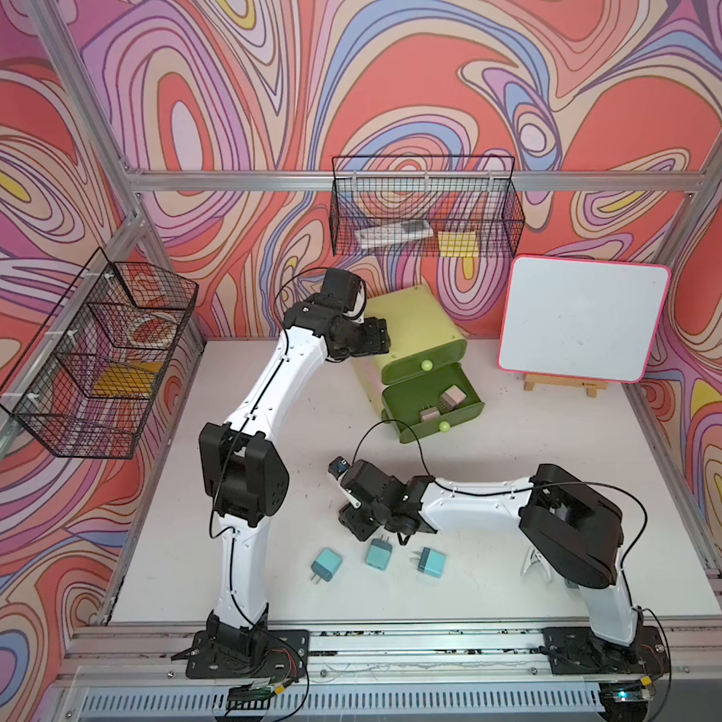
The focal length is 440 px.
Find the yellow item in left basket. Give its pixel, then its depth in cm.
(118, 379), 72.8 cm
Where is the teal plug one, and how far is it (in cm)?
(327, 563), 83.1 cm
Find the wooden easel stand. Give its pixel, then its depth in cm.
(531, 381), 109.8 cm
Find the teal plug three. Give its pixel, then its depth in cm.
(432, 562), 83.6 cm
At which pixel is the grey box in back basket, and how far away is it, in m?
(386, 235), 0.908 m
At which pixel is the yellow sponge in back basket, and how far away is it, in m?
(465, 240), 0.919 m
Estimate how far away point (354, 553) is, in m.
0.852
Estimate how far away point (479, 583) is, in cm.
82.6
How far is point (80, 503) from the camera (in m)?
0.806
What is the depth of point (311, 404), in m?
1.087
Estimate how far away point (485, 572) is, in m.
0.836
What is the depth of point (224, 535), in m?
0.589
